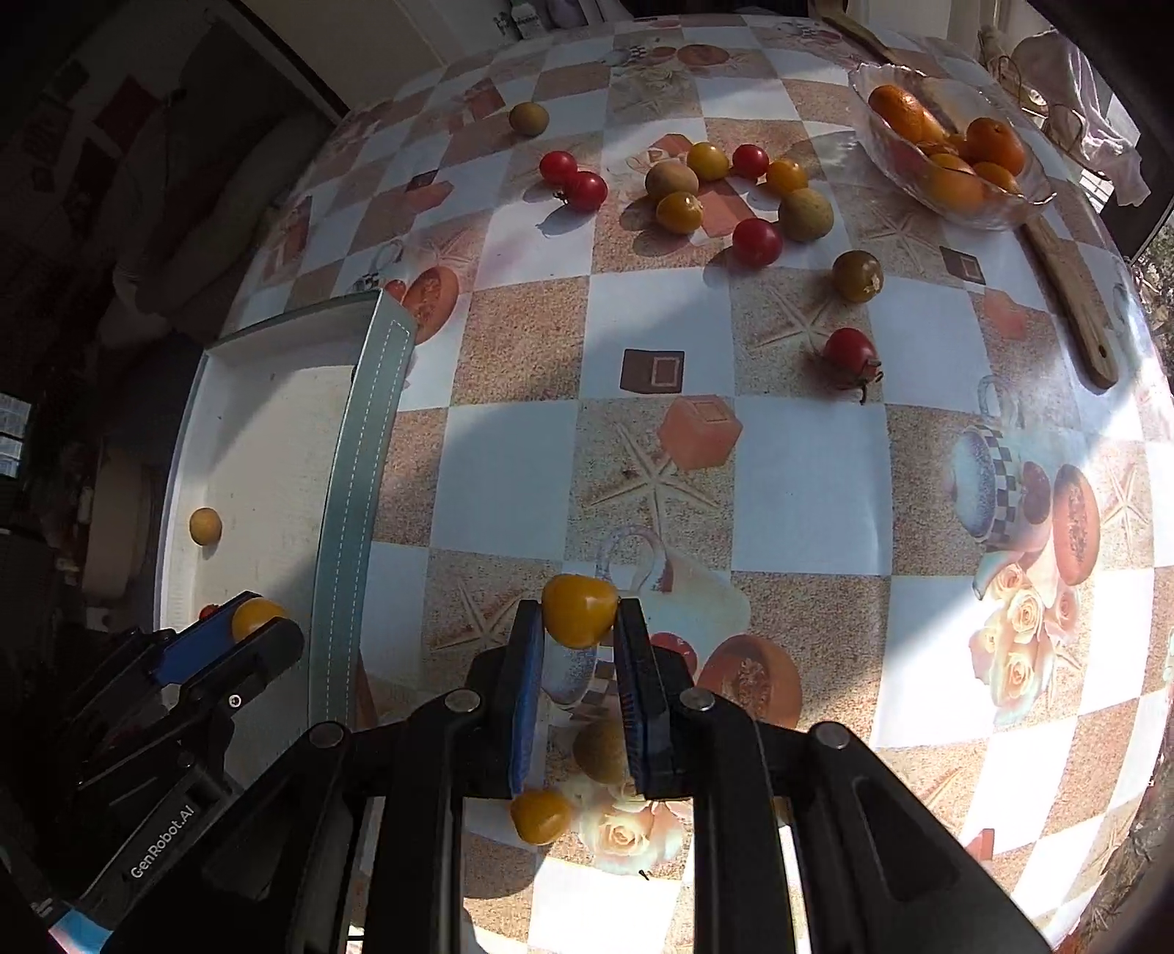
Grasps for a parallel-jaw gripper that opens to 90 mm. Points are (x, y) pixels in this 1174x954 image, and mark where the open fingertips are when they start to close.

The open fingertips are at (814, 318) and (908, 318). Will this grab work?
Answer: No

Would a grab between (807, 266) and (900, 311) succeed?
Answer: Yes

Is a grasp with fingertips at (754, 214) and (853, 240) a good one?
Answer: Yes

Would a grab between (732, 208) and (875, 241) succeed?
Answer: Yes

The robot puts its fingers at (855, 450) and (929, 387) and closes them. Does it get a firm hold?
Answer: No

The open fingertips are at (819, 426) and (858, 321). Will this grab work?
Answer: Yes

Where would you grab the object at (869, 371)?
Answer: [[813, 396], [883, 350]]

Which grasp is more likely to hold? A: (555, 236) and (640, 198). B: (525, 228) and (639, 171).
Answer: B

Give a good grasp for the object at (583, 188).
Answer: [[544, 219], [625, 182]]

